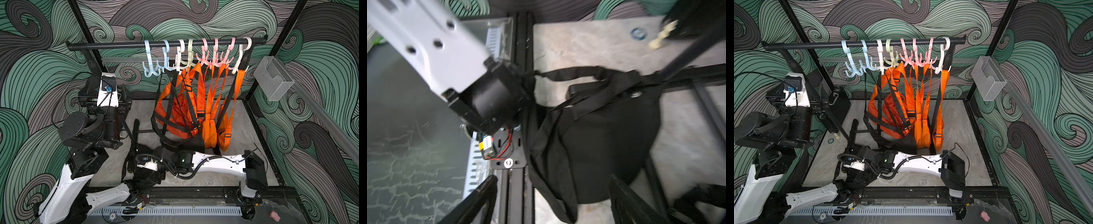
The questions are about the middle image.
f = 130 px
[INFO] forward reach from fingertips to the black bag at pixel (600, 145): 126 millimeters
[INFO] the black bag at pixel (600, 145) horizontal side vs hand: right
